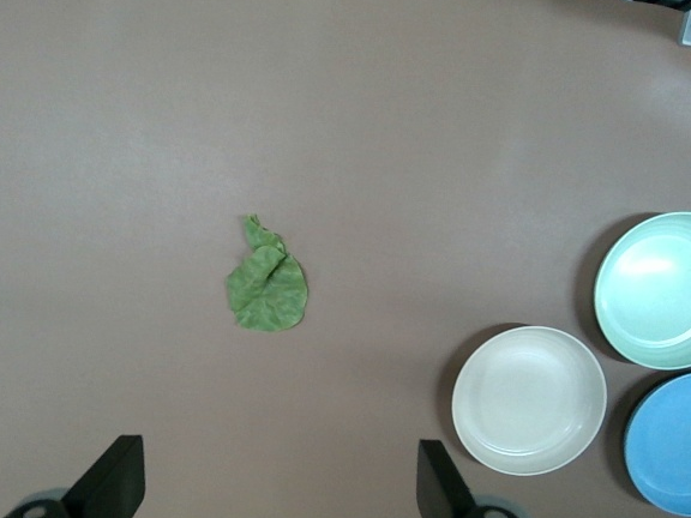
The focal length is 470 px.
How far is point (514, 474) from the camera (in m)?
0.61
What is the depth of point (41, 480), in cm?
62.2
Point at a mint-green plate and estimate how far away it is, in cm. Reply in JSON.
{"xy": [648, 290], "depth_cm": 58.9}
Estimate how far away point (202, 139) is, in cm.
57.2
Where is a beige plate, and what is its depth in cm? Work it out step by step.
Position in the image: (528, 399)
Edges: (451, 401), (606, 401)
Span in the image = 606 - 451 = 155 px
Real span ≈ 20.2 cm
Distance = focal length × real span / span in the image = 470 × 20.2 / 155 = 61.3 cm
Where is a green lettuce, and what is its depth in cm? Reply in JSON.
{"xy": [268, 288], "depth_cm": 58.8}
